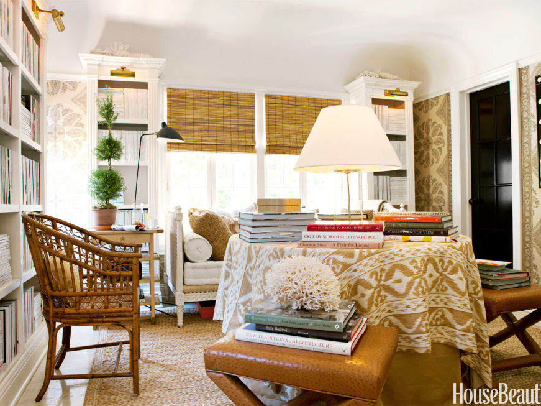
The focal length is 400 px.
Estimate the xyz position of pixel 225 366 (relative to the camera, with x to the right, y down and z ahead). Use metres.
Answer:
(-0.12, 0.45, 1.08)

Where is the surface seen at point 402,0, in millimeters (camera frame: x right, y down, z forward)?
(1236, -1897, 3762)

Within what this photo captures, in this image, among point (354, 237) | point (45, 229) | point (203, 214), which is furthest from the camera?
point (203, 214)

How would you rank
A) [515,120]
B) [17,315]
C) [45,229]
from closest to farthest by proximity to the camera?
[45,229]
[17,315]
[515,120]

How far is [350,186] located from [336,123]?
3241 mm

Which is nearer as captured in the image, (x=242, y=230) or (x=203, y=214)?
(x=242, y=230)

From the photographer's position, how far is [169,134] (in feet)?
10.5

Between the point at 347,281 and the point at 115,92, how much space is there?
3.31 m

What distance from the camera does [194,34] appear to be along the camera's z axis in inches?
162

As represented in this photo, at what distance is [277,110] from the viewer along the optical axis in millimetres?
4531

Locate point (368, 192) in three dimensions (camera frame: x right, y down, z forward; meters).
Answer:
(1.12, -0.12, 4.61)

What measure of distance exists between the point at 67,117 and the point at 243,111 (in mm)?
1806

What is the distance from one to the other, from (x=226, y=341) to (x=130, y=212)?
9.78 feet

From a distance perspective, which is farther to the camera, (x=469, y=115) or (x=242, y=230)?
(x=469, y=115)

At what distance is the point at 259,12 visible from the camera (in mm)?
3965

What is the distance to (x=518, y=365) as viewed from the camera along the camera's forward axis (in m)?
2.02

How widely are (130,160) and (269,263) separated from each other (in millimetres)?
2797

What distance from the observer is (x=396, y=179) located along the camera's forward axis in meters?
4.76

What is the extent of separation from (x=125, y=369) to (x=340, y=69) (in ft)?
12.9

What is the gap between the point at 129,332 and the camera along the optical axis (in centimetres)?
191

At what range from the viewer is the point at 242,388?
110cm

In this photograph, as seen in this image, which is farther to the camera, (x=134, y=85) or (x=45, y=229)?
(x=134, y=85)

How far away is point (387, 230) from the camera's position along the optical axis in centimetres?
156
